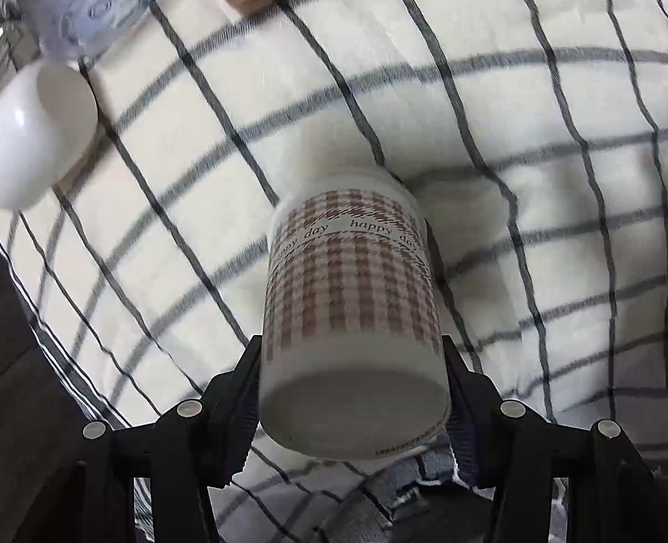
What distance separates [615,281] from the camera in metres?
0.16

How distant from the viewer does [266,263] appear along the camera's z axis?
17.4cm

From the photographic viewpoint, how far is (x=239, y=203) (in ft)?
0.54

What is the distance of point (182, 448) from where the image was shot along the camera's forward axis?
64 mm

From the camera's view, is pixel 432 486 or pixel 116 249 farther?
pixel 432 486

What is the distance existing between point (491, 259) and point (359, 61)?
0.380 ft

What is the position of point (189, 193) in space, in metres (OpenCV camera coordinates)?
(-0.075, -0.039, 0.163)

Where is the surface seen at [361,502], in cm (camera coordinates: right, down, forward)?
(2.2, 21.3, 26.5)

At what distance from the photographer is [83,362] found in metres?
0.22

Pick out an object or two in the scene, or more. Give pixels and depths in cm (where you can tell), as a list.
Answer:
- white cup [30,135]
- checked cloth [550,128]: 13.4 cm
- paper cup [351,312]: 8.5 cm

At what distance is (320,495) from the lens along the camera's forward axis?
0.890ft

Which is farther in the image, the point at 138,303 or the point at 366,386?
the point at 138,303

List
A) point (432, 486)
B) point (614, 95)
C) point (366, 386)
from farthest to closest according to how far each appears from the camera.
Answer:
point (432, 486)
point (614, 95)
point (366, 386)

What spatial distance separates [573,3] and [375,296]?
0.18m

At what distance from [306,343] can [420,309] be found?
33 mm

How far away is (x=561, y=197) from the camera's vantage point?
14.6 centimetres

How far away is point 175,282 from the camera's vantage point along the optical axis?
183mm

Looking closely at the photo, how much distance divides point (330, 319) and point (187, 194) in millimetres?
120
